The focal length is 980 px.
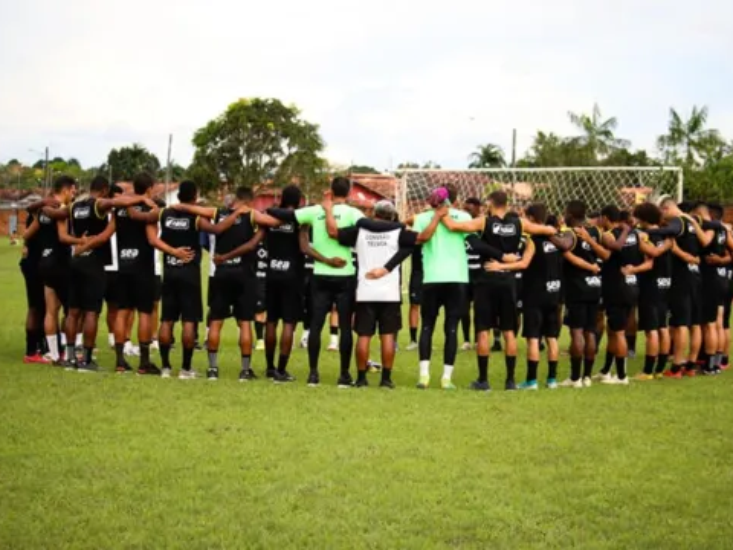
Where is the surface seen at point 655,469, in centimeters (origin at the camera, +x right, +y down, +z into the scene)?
(237, 160, 795)

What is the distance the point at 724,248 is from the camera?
1388 cm

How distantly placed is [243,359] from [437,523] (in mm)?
6344

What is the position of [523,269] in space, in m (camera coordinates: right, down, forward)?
(1.91, -0.07, 11.87)

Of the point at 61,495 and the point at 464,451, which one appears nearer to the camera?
the point at 61,495

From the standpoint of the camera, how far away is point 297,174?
72845mm

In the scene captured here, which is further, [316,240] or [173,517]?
[316,240]

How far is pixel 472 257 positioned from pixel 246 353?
3534mm

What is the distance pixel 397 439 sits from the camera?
350 inches

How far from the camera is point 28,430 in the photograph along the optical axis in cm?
897

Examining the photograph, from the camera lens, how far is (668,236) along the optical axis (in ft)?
42.1

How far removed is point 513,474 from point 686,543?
1.80m

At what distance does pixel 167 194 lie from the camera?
58234 mm

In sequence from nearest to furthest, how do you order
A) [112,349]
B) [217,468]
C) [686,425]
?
[217,468] → [686,425] → [112,349]

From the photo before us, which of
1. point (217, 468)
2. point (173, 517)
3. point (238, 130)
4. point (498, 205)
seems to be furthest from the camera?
point (238, 130)

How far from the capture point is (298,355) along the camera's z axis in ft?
49.8

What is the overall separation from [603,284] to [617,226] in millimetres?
802

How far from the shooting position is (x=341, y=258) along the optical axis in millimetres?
11788

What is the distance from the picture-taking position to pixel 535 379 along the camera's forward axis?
12.3m

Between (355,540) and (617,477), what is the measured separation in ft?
8.69

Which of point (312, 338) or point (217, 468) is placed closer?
point (217, 468)

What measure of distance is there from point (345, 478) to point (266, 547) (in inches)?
66.1

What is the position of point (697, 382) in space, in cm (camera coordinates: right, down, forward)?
(439, 143, 1287)
